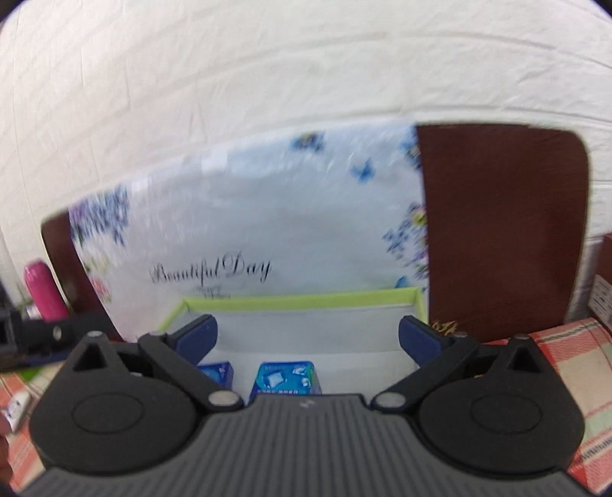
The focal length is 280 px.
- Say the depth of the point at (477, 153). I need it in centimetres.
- 21.6 centimetres
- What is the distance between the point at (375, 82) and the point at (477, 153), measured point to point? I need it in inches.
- 4.5 inches
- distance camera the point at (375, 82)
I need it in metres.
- 0.230 metres
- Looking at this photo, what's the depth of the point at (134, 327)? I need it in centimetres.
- 38.9 centimetres
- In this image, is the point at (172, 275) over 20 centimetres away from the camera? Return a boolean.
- true
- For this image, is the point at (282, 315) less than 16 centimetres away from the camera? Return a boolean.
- false
